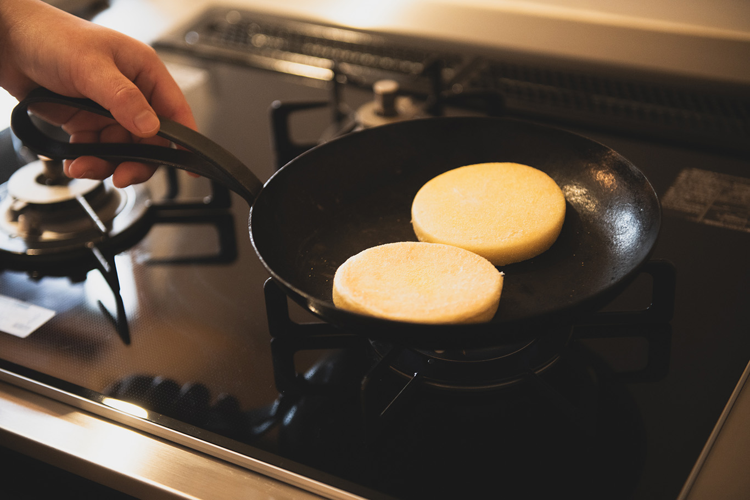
What's the real length of the burner cap at pixel (44,190), longest dimension?
A) 0.032 m B) 0.009 m C) 0.061 m D) 0.017 m
C)

Measure the burner cap at pixel (44,190) to the black frying pan at pixel (381,202), straight line.
A) 0.226 m B) 0.366 m
A)

length the golden brown crust on cake at pixel (418,283) please
A) 0.055 m B) 0.085 m
B)

How big is the pan rim along its longest side?
A) 0.176 m B) 0.093 m
A)

Please identify which of the golden brown crust on cake at pixel (418,283) and the black frying pan is nearest the camera.
A) the golden brown crust on cake B) the black frying pan
A)

How much distance lies between the pan rim at pixel (464,329) and the golden brown crust on cake at pixel (418,283), point to point?
A) 0.034 m B) 0.061 m
B)

